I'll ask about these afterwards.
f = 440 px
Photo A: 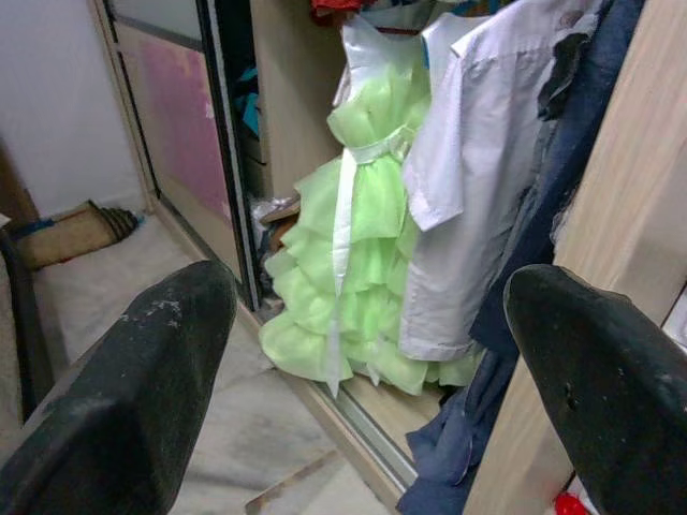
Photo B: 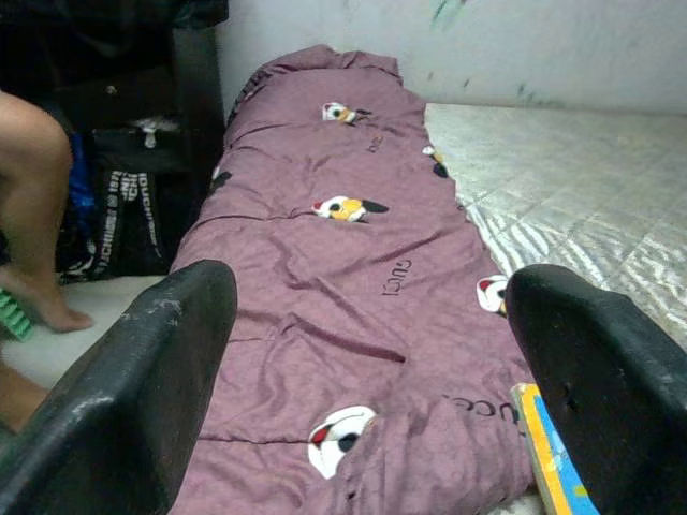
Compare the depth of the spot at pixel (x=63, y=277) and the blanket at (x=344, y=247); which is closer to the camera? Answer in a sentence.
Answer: It looks like the blanket at (x=344, y=247) is nearer.
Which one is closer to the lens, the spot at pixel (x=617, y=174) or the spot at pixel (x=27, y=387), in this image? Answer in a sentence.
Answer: The nearer one is the spot at pixel (x=27, y=387).
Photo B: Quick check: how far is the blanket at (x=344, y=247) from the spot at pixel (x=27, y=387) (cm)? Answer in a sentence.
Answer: It comes to 63.4 centimetres.
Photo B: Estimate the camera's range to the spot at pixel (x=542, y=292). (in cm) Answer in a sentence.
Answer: It's about 8.3 centimetres away.
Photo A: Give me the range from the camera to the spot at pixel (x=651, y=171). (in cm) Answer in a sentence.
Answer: I'd say 24.5 centimetres.
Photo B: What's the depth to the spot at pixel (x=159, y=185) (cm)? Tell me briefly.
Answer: Roughly 104.4 centimetres.
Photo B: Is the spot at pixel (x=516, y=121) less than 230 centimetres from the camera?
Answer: yes
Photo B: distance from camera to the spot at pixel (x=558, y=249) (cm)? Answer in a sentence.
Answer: I'd say 71.5 centimetres.
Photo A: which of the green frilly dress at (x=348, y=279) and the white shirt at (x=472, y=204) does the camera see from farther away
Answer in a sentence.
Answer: That would be the green frilly dress.
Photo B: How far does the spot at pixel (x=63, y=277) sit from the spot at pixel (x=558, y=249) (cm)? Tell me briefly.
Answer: Best guess: 111.9 centimetres.
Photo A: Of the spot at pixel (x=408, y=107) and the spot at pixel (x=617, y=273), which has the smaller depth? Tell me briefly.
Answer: Looks like the spot at pixel (x=617, y=273).
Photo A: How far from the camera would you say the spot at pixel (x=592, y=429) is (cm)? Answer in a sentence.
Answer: Its depth is about 7.2 centimetres.
